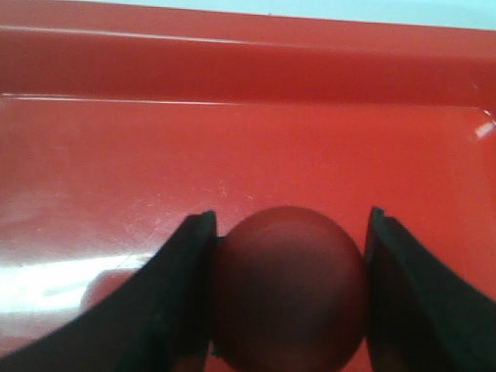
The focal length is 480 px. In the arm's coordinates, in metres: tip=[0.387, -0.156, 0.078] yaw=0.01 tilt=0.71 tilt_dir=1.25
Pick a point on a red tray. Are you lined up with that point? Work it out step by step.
Red tray: at (126, 120)
Going straight down, the gripper lands at: (287, 277)
Gap right in the picture ≈ -0.043 m
Gap up in the picture ≈ 0.054 m
Picture right, in the arm's axes = (cos(yaw), sin(yaw)) = (cos(0.01), sin(0.01)) = (1.000, 0.010)
Picture up, in the arm's axes = (-sin(yaw), cos(yaw)) = (-0.010, 1.000)
Move = gap right · picture right + gap up · picture up = -0.043 · (1.000, 0.010) + 0.054 · (-0.010, 1.000) = (-0.044, 0.054) m
Target = tip + move = (0.387, -0.156) + (-0.044, 0.054) = (0.343, -0.102) m
Length of the move = √((-0.044)² + 0.054²) = 0.070 m
Lined up (within 0.02 m)? 0.070 ≥ 0.02, so no
